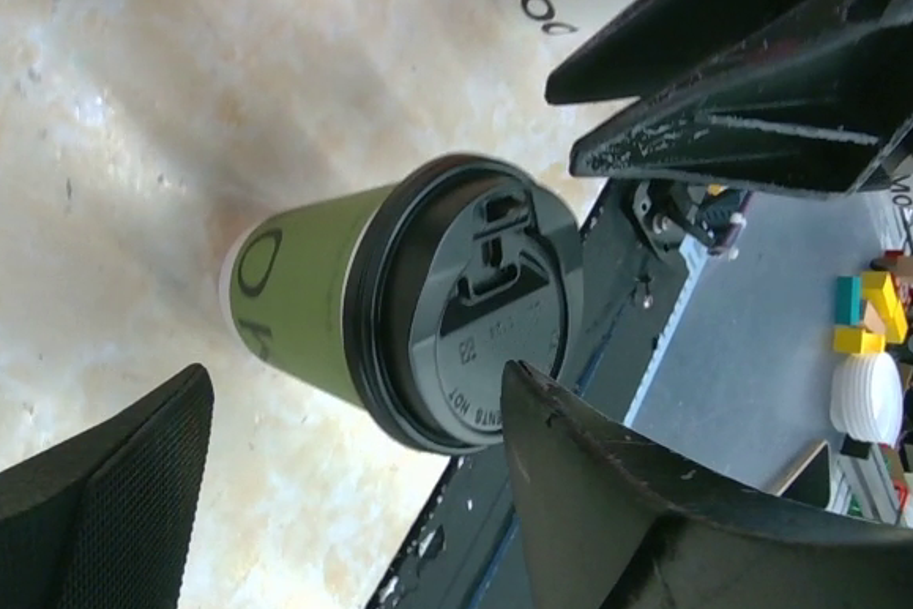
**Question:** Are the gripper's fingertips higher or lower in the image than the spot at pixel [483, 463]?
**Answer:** higher

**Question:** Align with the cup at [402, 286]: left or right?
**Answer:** right

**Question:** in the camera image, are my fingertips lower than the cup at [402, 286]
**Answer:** yes

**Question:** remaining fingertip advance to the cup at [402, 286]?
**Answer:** about 3.4 centimetres

